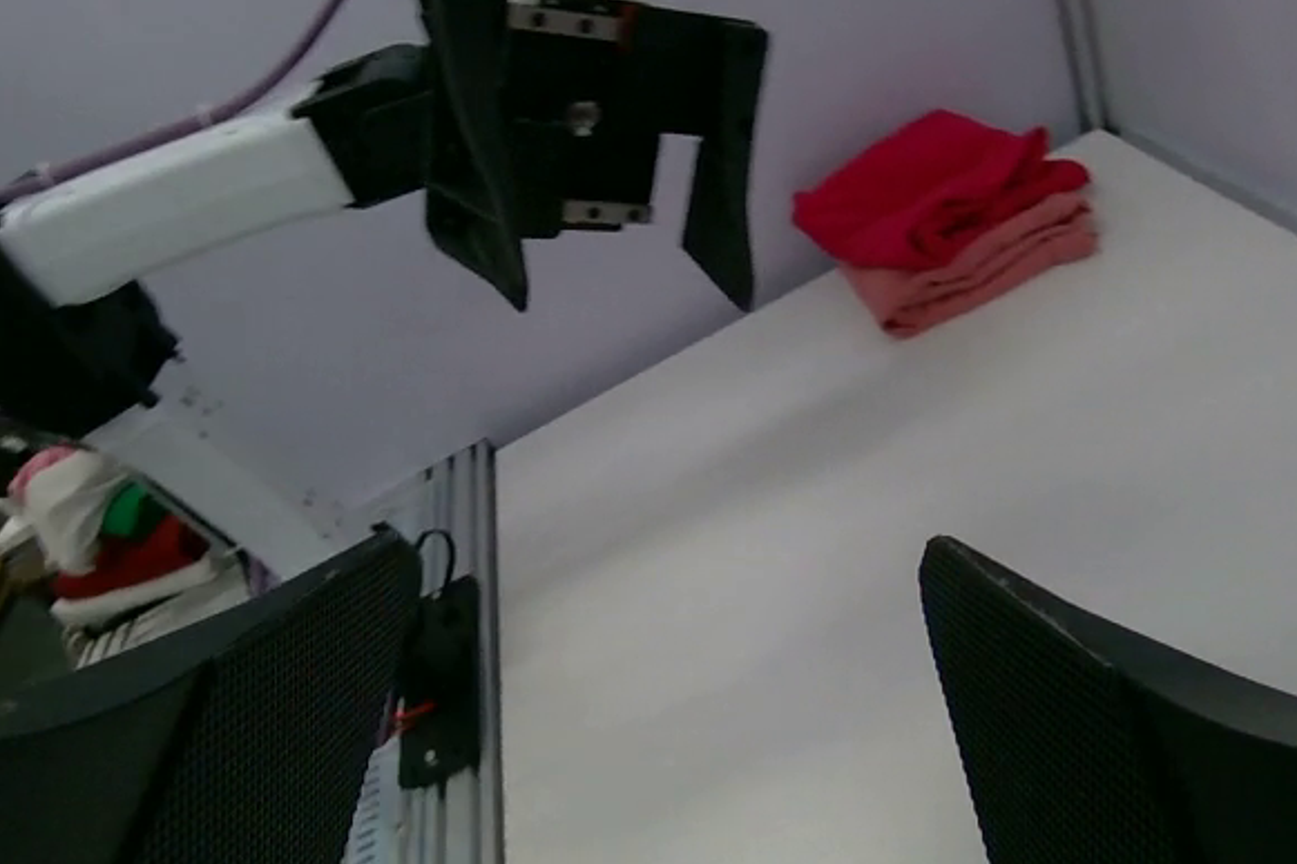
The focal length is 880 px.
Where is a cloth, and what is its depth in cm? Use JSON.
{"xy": [929, 188], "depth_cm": 80.1}
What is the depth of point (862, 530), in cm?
64.1
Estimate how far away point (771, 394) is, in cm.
80.0
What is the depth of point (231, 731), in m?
0.088
